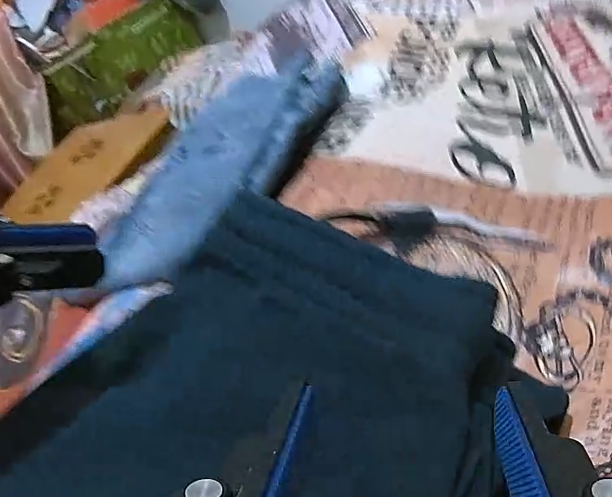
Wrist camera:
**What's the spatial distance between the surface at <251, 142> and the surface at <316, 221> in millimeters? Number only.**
221

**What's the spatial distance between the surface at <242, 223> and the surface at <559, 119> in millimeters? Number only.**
298

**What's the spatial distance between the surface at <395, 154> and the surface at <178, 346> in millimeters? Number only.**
254

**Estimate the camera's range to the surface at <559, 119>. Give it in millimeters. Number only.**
385

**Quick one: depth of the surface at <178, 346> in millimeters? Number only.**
222

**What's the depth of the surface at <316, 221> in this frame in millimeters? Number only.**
236

